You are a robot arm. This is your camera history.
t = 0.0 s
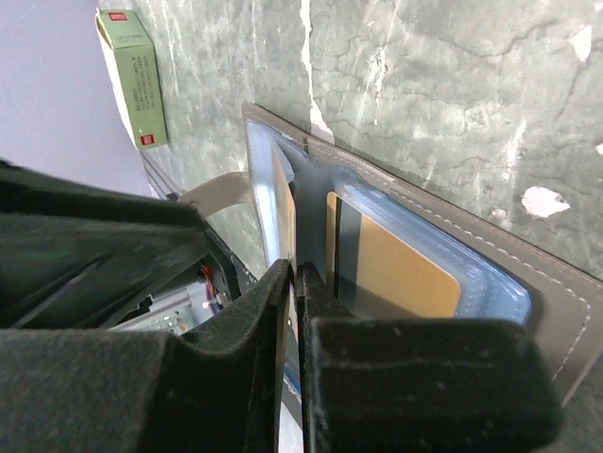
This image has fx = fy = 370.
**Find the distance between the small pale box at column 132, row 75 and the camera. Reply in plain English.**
Along the camera's viewing axis, the small pale box at column 132, row 75 is 0.312 meters out.

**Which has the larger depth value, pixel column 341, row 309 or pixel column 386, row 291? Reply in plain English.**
Of the two, pixel column 341, row 309 and pixel column 386, row 291, the farther is pixel column 386, row 291.

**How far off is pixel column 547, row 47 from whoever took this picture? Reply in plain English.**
From the lens, pixel column 547, row 47 is about 0.064 meters away.

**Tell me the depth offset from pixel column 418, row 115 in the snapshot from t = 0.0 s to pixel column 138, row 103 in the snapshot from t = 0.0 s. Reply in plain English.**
The offset in depth of pixel column 138, row 103 in the snapshot from t = 0.0 s relative to pixel column 418, row 115 in the snapshot from t = 0.0 s is 0.242 meters.

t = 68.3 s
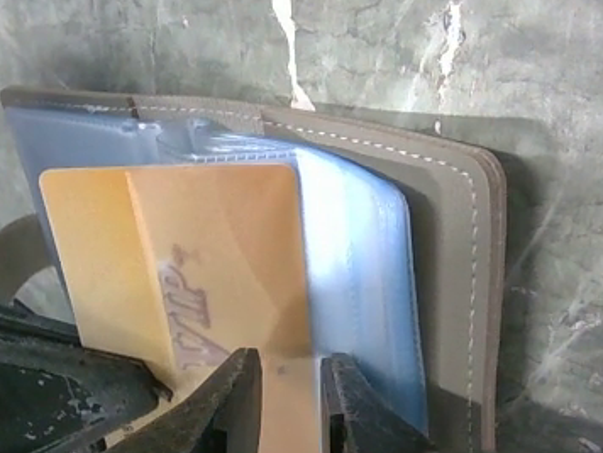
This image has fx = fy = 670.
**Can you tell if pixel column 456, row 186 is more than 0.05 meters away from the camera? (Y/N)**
Y

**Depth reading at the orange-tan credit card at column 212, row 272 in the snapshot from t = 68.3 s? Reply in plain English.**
The orange-tan credit card at column 212, row 272 in the snapshot from t = 68.3 s appears at a camera distance of 0.144 meters.

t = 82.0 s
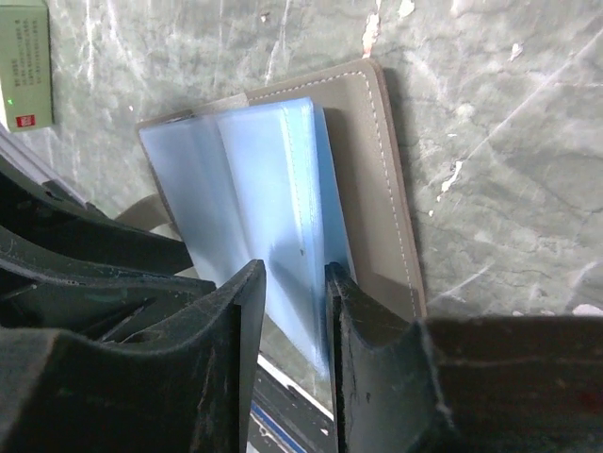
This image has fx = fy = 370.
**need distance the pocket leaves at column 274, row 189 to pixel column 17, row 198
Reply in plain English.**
The straight-line distance between the pocket leaves at column 274, row 189 and pixel column 17, row 198 is 0.123 meters.

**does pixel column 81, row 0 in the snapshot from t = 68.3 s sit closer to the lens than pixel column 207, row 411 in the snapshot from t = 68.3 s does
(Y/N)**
N

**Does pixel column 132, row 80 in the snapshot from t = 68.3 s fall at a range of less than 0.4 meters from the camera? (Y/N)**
Y

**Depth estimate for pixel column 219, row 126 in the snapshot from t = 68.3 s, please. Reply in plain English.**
The depth of pixel column 219, row 126 in the snapshot from t = 68.3 s is 0.146 meters.

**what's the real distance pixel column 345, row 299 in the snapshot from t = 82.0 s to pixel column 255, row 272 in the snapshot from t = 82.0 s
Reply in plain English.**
Going straight from pixel column 345, row 299 in the snapshot from t = 82.0 s to pixel column 255, row 272 in the snapshot from t = 82.0 s covers 0.042 meters.

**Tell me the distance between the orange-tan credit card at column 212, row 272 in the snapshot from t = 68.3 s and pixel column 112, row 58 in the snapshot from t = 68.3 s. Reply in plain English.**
Between the orange-tan credit card at column 212, row 272 in the snapshot from t = 68.3 s and pixel column 112, row 58 in the snapshot from t = 68.3 s, the distance is 0.071 meters.

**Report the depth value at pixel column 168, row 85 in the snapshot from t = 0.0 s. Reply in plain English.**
The depth of pixel column 168, row 85 in the snapshot from t = 0.0 s is 0.306 meters.

